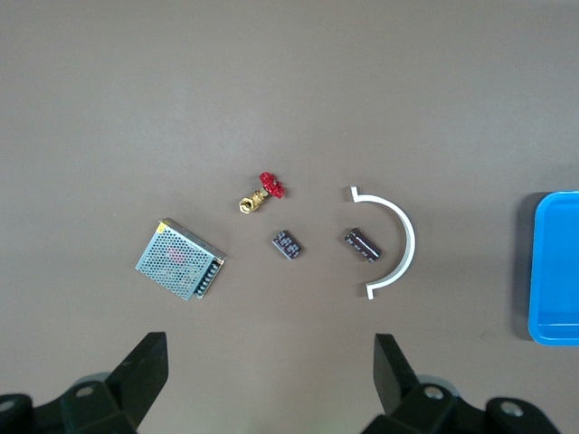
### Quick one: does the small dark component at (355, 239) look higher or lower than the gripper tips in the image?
higher

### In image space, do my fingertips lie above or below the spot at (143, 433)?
above

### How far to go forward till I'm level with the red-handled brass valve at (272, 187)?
approximately 416 millimeters

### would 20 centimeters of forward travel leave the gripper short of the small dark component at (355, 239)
yes

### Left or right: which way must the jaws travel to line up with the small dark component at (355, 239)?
right

